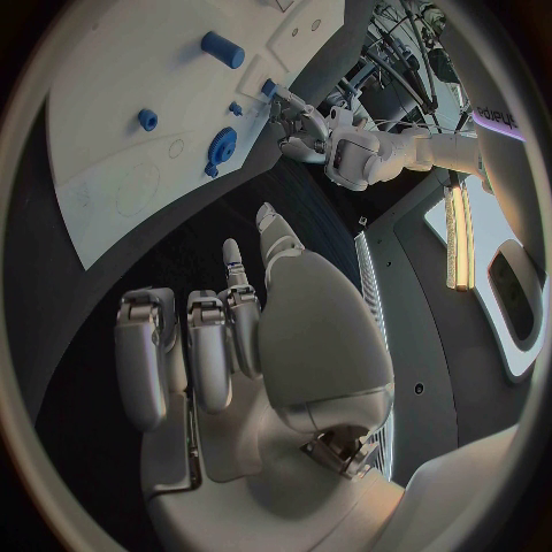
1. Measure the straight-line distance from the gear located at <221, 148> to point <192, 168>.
Estimated: 5.4 centimetres.
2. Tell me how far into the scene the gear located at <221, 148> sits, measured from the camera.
Roughly 21.8 centimetres from the viewpoint.
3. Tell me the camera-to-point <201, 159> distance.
The camera is 21.3 centimetres from point <201, 159>.
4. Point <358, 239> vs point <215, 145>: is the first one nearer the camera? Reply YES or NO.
NO
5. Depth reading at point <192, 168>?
Somewhere near 20.8 centimetres.
